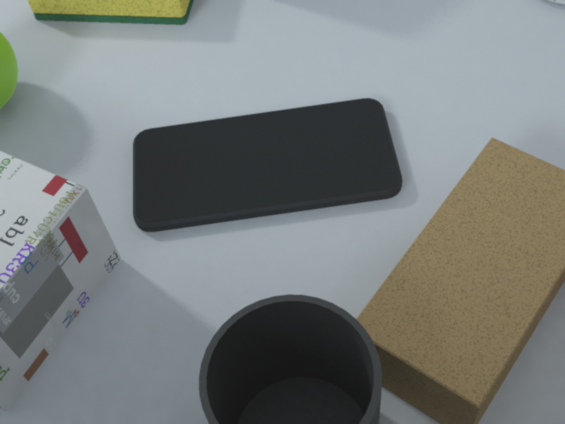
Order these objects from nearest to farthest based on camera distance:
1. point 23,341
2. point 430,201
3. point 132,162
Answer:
point 23,341 < point 430,201 < point 132,162

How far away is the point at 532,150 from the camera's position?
44.5cm

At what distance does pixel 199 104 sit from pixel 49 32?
0.14 m

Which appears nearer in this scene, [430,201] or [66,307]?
[66,307]

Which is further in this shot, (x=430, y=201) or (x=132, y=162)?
(x=132, y=162)

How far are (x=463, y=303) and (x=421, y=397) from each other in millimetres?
47

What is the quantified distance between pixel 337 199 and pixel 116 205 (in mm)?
131

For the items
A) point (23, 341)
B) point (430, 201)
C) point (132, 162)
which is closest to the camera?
point (23, 341)

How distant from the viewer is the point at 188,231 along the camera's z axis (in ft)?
1.42

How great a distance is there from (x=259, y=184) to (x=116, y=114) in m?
0.12

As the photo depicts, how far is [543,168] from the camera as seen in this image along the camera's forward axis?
383 mm

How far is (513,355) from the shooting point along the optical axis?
33.2 centimetres

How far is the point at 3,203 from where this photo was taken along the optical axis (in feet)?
1.21

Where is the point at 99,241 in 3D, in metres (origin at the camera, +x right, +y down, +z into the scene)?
(-0.097, 0.016, 0.398)

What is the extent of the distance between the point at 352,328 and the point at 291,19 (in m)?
0.29

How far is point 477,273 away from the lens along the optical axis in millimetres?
351

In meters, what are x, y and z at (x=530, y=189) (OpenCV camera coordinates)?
(0.124, -0.012, 0.376)

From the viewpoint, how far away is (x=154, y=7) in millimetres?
523

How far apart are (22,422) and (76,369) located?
0.117 feet

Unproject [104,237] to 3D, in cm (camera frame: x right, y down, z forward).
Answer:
(-9.5, 1.3, 40.1)

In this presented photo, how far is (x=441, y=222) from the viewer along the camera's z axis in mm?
369

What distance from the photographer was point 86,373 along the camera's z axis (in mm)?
385

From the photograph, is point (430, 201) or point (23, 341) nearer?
point (23, 341)
